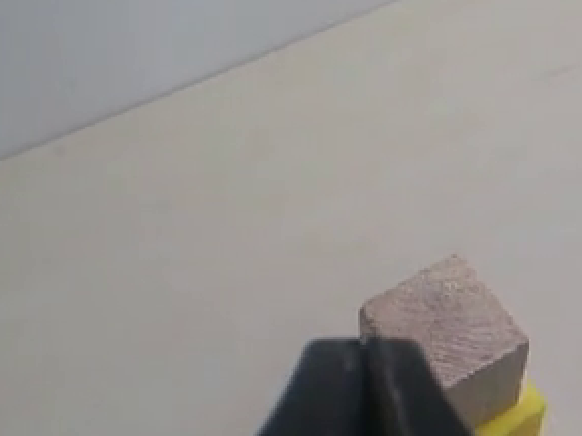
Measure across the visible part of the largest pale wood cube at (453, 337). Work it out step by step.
True span ≈ 6.8 cm
Endpoints: (400, 285), (516, 400)
Apparent span = √((516 - 400)² + (400 - 285)²) = 163 px
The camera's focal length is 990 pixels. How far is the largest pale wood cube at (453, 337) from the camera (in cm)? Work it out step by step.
Distance from the camera = focal length × true span / apparent span = 990 × 6.8 / 163 = 41.3 cm
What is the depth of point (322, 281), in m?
0.636
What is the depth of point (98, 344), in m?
0.609
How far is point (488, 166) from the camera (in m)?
0.701
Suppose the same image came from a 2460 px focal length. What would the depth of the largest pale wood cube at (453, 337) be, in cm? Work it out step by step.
Distance from the camera = focal length × true span / apparent span = 2460 × 6.8 / 163 = 102.6 cm
